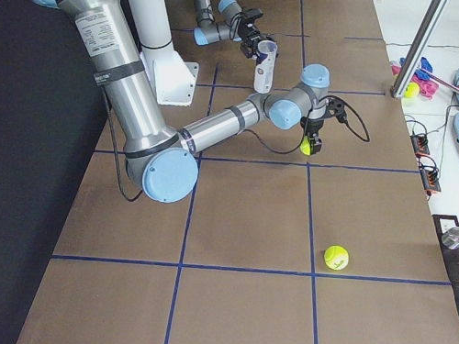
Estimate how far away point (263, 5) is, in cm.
187.2
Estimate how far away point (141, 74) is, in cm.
63.4
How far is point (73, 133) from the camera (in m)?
1.281
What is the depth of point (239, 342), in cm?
90.6
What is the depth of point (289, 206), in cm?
114.4
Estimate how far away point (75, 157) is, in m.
1.325
